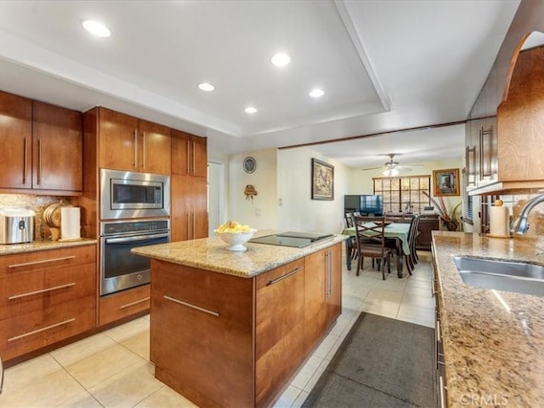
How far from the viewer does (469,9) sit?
1379 mm

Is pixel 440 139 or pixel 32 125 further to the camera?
pixel 440 139

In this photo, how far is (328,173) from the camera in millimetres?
6510

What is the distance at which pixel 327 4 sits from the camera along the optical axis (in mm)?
1389

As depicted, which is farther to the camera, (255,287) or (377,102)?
(377,102)

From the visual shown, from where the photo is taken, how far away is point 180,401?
156 cm

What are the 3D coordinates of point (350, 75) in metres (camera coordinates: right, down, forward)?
(0.65, -1.06, 2.17)

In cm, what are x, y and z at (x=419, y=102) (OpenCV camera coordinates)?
(144, -99, 258)

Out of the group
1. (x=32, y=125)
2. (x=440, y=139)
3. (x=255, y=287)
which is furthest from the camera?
(x=440, y=139)

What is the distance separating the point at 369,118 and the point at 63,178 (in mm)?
3182

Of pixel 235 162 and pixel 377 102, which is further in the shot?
pixel 235 162

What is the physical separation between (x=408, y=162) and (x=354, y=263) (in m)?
3.67

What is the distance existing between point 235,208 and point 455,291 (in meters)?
4.29

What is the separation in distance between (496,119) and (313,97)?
149 centimetres

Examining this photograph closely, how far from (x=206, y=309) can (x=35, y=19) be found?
194cm

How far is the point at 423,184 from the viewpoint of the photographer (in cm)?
727

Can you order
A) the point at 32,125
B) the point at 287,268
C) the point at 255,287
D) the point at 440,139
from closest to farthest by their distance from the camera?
the point at 255,287, the point at 287,268, the point at 32,125, the point at 440,139

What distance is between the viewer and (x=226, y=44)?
5.65 feet

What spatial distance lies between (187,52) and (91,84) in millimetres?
864

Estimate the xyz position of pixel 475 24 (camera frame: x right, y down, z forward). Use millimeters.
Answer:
(1152, -1019, 1496)

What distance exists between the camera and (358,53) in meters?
1.81

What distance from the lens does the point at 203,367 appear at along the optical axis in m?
1.48

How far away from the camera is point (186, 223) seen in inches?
128
